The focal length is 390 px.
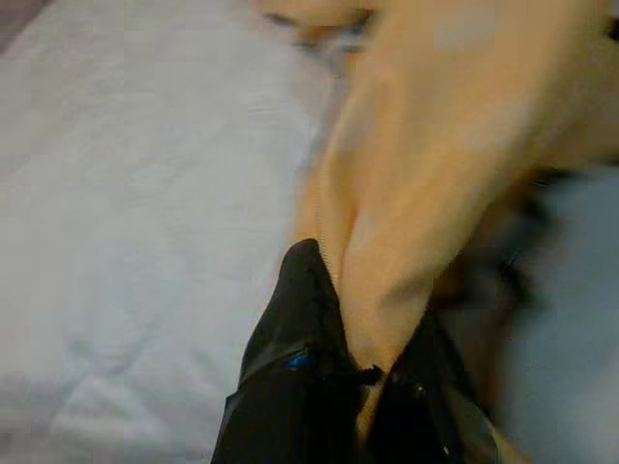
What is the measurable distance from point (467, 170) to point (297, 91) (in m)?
0.223

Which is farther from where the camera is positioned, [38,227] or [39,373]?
[38,227]

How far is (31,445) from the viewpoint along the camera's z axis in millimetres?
260

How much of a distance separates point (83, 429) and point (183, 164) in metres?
0.180

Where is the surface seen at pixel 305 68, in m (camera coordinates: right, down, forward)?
(-0.003, -0.115, 0.280)

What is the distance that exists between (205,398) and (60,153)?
34.2 centimetres

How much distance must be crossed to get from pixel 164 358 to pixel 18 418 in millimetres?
138

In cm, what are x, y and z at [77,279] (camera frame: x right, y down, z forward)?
(-15.8, 3.6, 26.6)

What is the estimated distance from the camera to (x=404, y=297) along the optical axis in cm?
6.2

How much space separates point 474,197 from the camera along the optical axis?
0.062m

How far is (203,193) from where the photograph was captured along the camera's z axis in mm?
251

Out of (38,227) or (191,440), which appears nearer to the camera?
(191,440)

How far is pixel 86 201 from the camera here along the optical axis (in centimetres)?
31.9

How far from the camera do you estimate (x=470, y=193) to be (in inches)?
2.44

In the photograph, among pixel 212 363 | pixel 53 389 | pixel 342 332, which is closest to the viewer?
pixel 342 332

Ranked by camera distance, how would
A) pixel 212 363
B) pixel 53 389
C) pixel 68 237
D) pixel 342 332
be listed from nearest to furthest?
1. pixel 342 332
2. pixel 212 363
3. pixel 53 389
4. pixel 68 237

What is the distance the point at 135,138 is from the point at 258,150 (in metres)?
0.156

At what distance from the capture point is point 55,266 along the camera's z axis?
0.936 feet

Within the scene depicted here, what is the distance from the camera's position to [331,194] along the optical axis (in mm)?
79

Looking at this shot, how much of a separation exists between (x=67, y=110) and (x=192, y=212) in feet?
1.163

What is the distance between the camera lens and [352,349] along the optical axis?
0.062 metres

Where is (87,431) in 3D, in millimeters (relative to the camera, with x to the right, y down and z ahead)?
(-134, 123, 235)

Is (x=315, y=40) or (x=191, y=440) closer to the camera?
(x=191, y=440)
